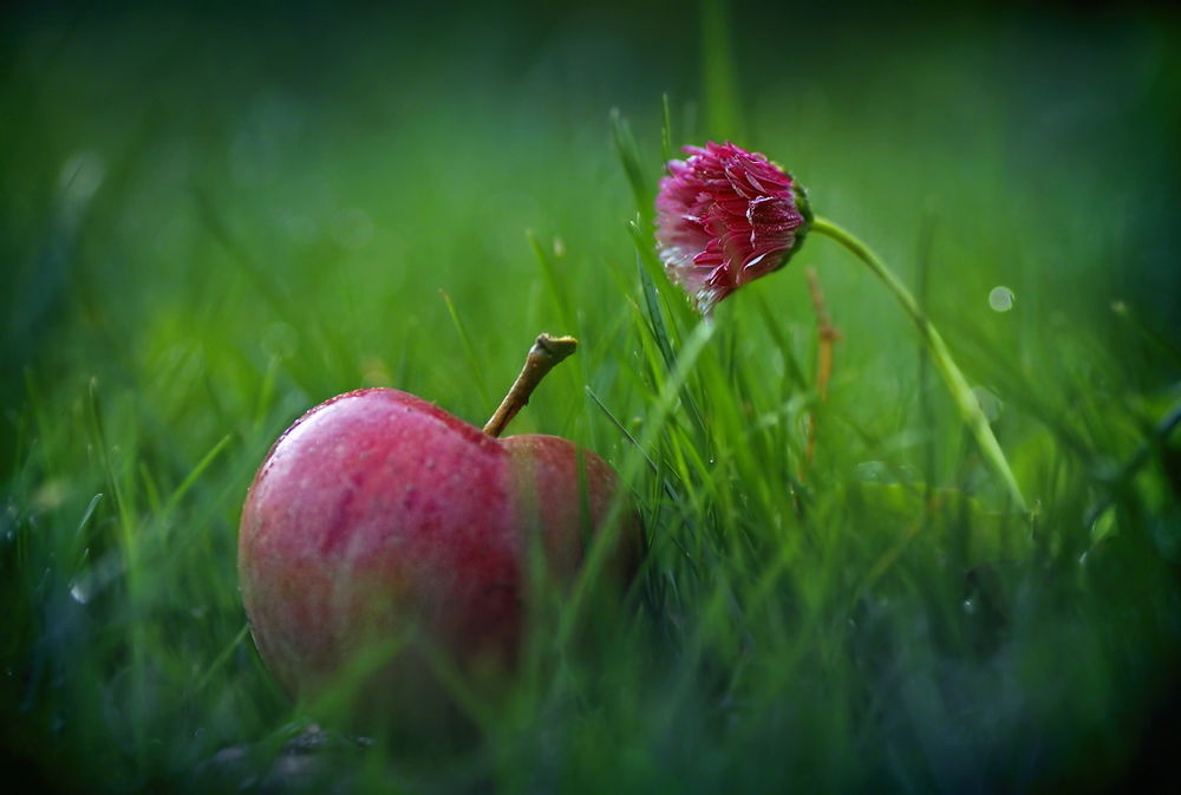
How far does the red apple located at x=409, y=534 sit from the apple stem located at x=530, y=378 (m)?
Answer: Approximately 0.040 metres.
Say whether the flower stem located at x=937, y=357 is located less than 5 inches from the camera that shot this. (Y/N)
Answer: N.
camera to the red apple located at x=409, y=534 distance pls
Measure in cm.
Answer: Approximately 24.0 centimetres.
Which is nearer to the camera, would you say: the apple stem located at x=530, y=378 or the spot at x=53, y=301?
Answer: The apple stem located at x=530, y=378.
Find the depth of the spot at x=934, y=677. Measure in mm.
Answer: Approximately 244 millimetres.
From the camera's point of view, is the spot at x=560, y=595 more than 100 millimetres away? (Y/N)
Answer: Y.
